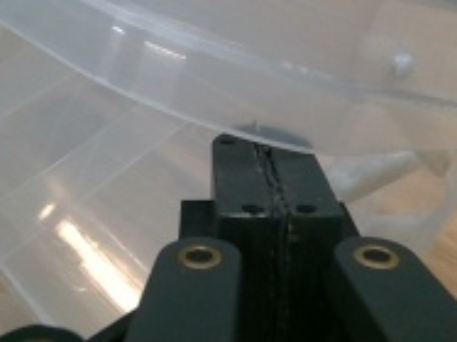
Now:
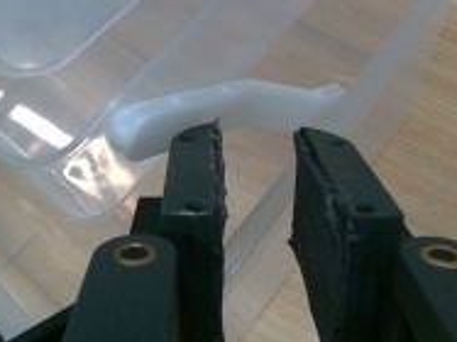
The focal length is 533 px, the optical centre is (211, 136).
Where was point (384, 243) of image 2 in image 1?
on the gripper
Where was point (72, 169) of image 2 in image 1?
hidden
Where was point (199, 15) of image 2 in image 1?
hidden
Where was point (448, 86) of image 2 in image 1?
out of view
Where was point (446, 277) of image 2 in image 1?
on the gripper
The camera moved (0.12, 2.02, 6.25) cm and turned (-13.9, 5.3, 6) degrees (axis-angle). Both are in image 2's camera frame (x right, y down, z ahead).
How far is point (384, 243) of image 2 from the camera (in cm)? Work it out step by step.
Same point in image 1: it moves with the camera, so can't triangulate
Estimated depth ≈ 7.4 cm
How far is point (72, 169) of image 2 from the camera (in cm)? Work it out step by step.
Same point in image 1: hidden, so can't triangulate
Estimated depth ≈ 23.3 cm
